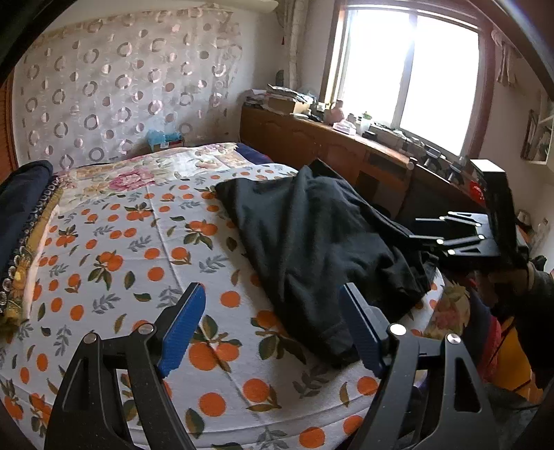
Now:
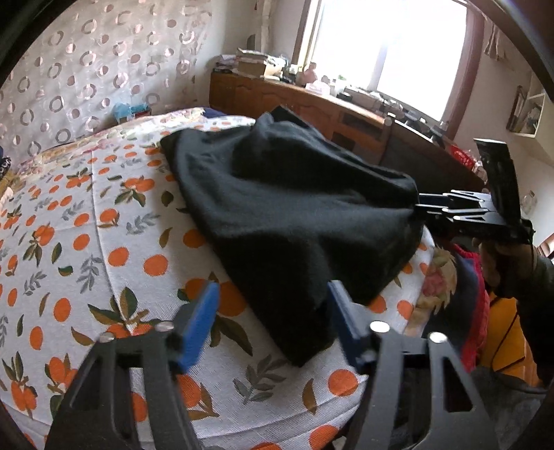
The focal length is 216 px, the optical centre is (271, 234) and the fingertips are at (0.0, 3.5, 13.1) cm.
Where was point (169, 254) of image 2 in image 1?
[240, 291]
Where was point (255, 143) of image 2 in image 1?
[298, 197]
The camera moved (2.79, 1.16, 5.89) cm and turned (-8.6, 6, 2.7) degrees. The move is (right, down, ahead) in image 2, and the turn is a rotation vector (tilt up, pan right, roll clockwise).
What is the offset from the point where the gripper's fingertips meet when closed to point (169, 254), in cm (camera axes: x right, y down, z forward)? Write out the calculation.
Match in image 1: (240, 291)
Lens distortion: too large to triangulate
Estimated depth ≈ 15.3 cm
Right of the camera ≈ -7.9 cm
Down from the camera ≈ 1.6 cm
From the fingertips = (right, down, depth) - fingertips = (-7.9, 1.6, 15.3) - (0.0, 3.5, 13.1) = (-7.9, -1.9, 2.2) cm
Between the fingers? no
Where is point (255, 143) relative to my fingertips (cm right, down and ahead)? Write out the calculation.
Match in image 1: (298, 197)
Lens distortion: too large to triangulate
Estimated depth ≈ 23.3 cm
Right of the camera ≈ -1.9 cm
Down from the camera ≈ -10.4 cm
From the fingertips = (right, down, depth) - fingertips = (-1.9, -10.4, 23.3) - (0.0, 3.5, 13.1) = (-1.9, -13.9, 10.2) cm
Between the fingers? no
